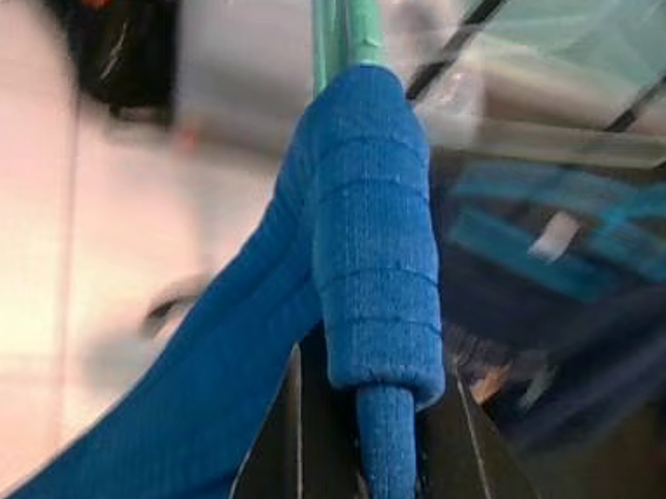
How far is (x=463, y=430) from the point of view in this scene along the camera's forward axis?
0.080 meters

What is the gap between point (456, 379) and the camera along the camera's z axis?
0.291 feet

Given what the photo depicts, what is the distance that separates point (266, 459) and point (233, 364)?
0.161 feet

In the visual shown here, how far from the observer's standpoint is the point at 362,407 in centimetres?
7.7

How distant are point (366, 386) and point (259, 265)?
5.2 cm

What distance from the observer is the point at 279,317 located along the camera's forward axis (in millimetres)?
118

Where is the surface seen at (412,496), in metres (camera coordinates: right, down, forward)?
(0.008, 0.025, 0.073)

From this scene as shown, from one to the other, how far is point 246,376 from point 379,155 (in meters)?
0.047

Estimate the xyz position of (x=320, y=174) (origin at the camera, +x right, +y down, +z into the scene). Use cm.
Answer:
(-0.2, -1.1, 9.9)

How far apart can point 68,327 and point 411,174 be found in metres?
1.005

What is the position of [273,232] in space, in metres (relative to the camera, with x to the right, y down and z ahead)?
(-0.011, -0.003, 0.127)

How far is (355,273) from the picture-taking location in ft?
0.279

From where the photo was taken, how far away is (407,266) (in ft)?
0.283

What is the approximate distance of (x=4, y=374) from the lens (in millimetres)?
943

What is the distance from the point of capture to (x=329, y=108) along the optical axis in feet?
0.343

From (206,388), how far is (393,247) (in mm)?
55

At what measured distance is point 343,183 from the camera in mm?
94
